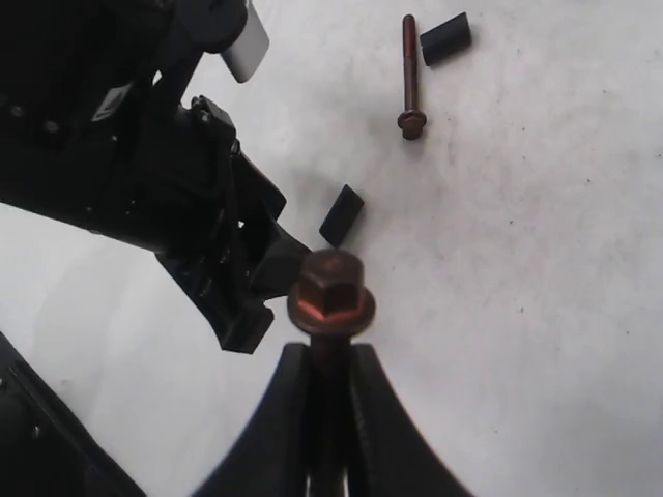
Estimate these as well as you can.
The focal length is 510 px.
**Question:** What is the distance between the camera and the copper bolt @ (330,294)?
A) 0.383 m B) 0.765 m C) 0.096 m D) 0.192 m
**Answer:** C)

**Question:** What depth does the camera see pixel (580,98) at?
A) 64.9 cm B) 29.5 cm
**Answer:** B)

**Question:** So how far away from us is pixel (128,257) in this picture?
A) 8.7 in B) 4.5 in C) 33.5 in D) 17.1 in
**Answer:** D)

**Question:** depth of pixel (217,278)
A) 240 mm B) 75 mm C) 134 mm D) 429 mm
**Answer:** A)

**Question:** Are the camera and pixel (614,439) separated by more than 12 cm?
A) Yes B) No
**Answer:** A)

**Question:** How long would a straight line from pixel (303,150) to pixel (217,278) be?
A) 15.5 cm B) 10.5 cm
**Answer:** A)

